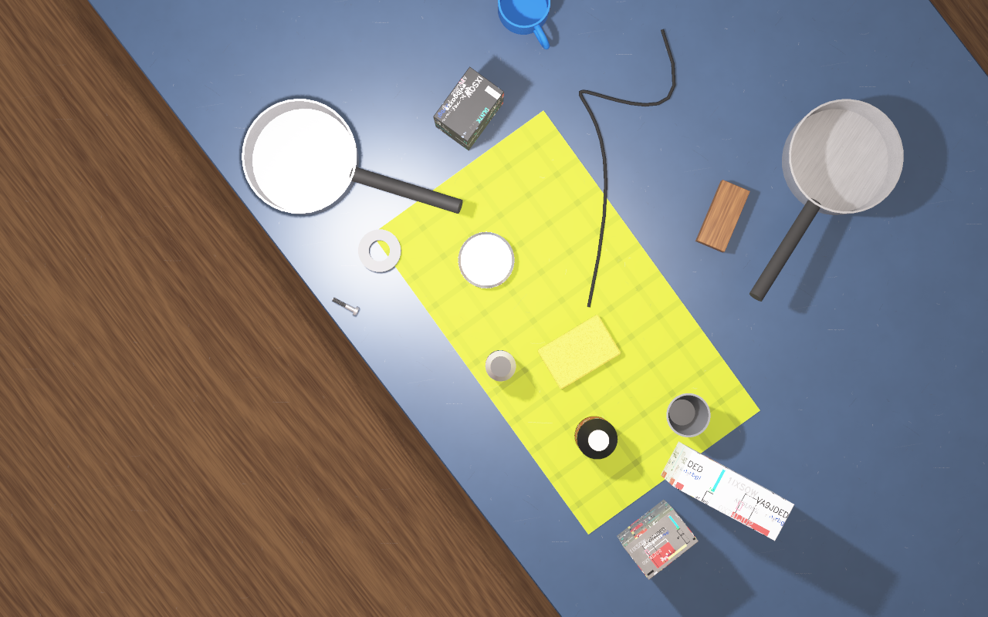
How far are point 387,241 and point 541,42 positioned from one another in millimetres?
380

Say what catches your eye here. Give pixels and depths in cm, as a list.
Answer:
- bottle (500, 365): 307.7 cm

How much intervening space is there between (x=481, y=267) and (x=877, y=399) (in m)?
0.64

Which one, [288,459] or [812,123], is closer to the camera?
[812,123]

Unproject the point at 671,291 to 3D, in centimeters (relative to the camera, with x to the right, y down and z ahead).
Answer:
(27.1, -2.6, 322.0)

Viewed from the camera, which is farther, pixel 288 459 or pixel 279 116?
pixel 288 459

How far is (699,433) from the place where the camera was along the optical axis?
311.2cm

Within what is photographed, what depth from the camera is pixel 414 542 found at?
12.956 ft

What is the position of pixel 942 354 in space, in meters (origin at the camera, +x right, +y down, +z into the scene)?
(0.684, 0.070, 3.223)

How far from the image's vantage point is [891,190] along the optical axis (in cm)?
312.9

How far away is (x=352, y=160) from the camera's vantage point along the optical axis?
3218 millimetres

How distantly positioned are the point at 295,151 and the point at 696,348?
681 millimetres

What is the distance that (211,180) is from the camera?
395.3 centimetres

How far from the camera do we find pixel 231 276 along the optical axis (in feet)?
12.96

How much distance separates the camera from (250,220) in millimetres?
3953

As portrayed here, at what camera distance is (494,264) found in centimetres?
318.5

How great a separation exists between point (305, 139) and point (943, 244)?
98.6cm

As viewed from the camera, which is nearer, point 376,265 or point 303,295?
point 376,265
